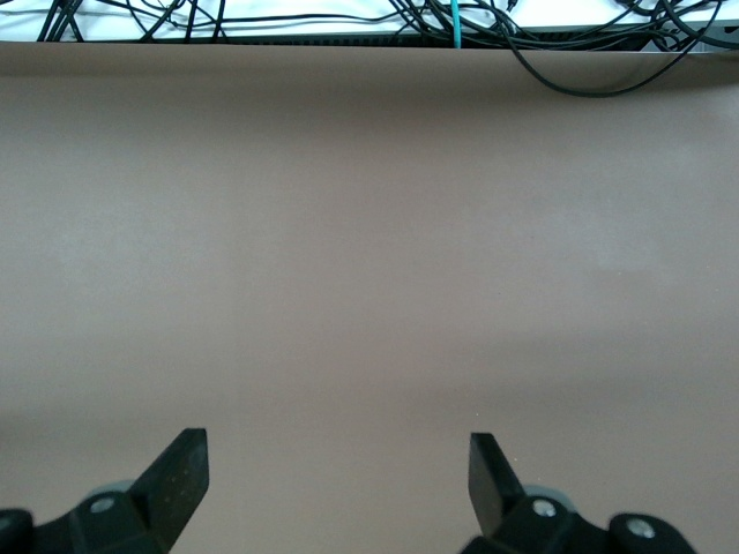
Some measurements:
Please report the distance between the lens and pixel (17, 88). 20.9in
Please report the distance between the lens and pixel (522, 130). 22.7in
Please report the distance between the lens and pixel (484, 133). 22.5in
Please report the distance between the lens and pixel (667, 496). 23.3in
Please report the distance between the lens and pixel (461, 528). 22.5in
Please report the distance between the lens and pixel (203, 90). 21.5in
